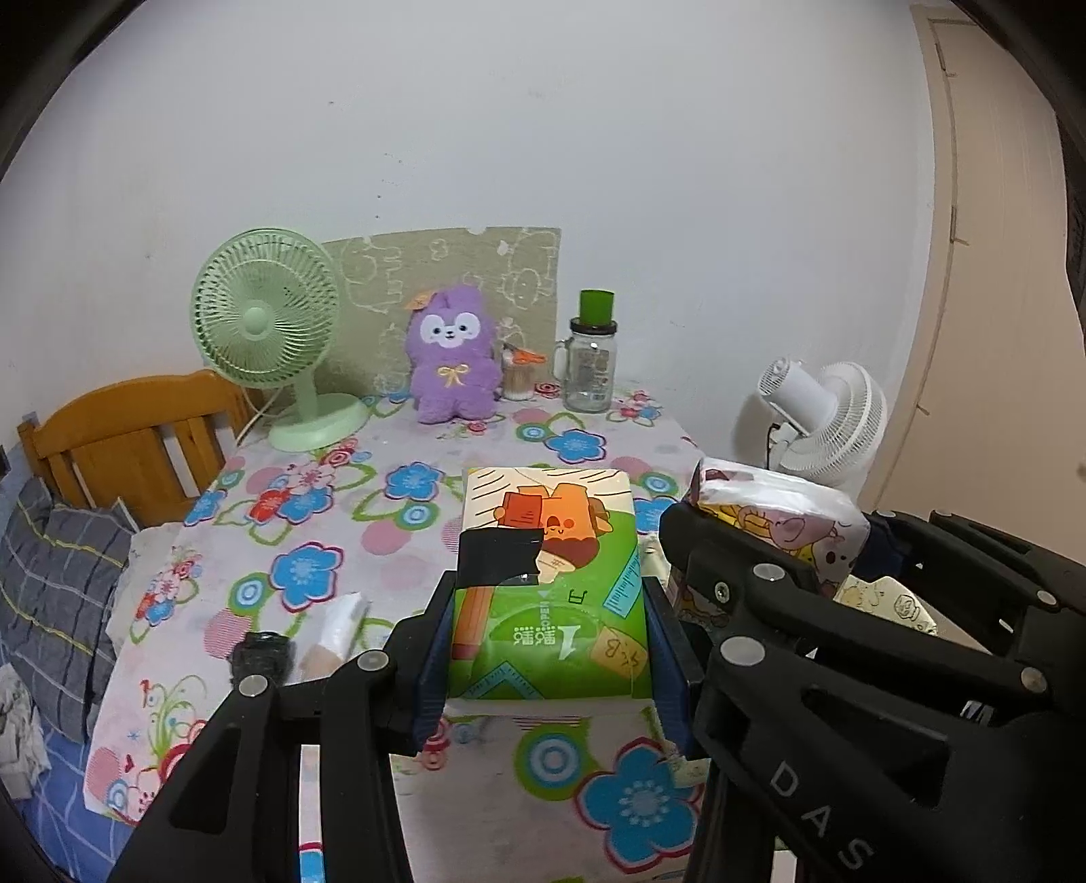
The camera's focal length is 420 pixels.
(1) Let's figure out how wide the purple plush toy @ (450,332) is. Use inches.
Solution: 4.9 inches.
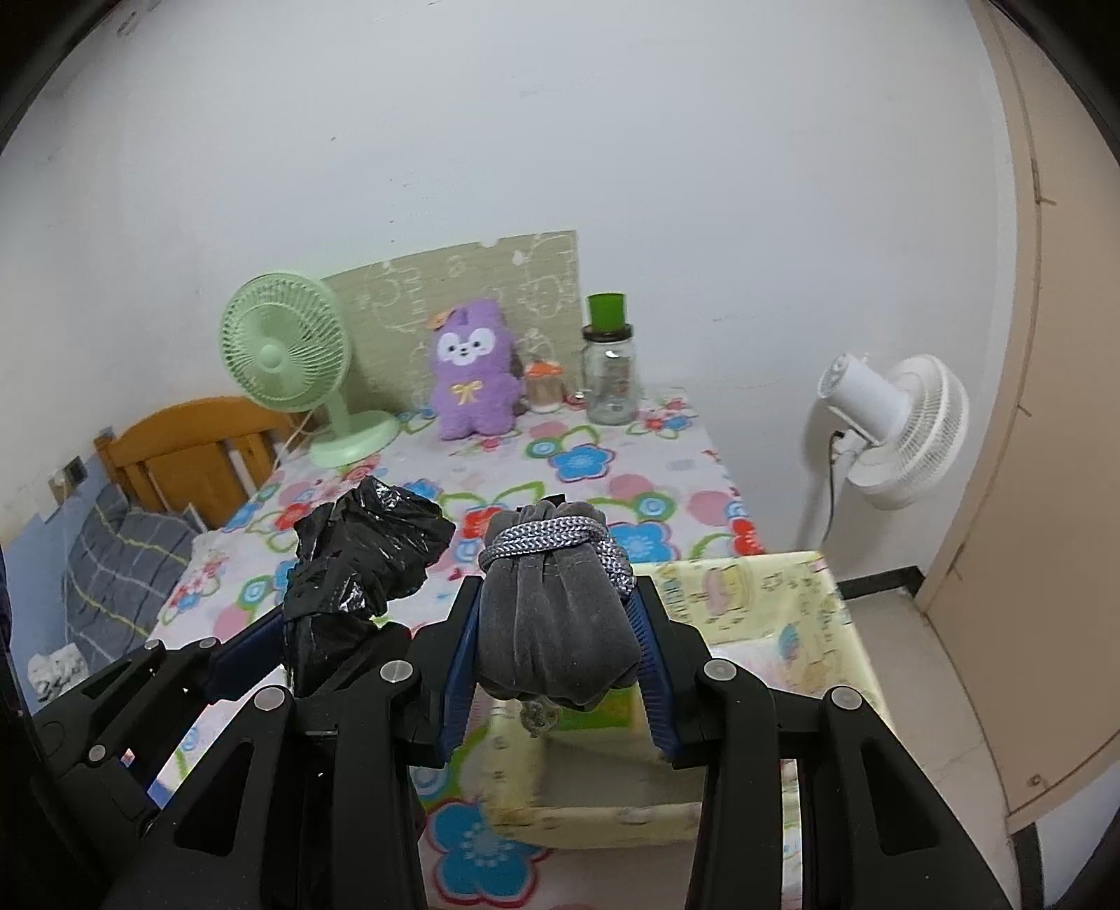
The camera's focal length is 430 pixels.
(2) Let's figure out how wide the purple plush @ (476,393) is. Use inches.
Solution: 4.7 inches.
